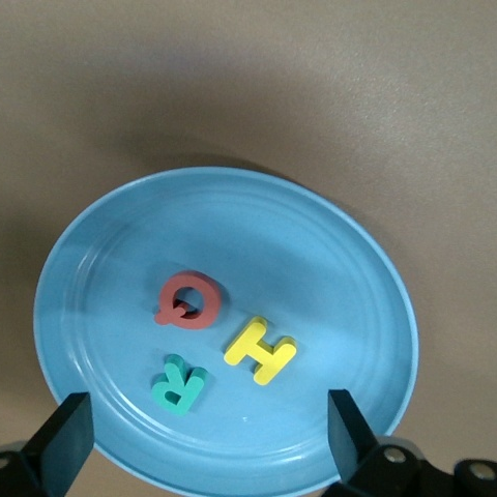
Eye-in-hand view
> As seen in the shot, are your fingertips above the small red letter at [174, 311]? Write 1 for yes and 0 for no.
0.
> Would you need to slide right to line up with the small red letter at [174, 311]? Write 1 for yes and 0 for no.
0
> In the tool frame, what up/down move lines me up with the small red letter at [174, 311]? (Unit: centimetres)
Up by 2.2 cm.
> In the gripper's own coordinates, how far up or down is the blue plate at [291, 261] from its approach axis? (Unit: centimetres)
Up by 4.9 cm.
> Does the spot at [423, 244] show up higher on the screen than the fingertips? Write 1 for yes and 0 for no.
1.
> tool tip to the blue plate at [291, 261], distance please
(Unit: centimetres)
Approx. 7.7 cm.
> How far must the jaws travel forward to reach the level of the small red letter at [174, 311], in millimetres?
Approx. 52 mm.
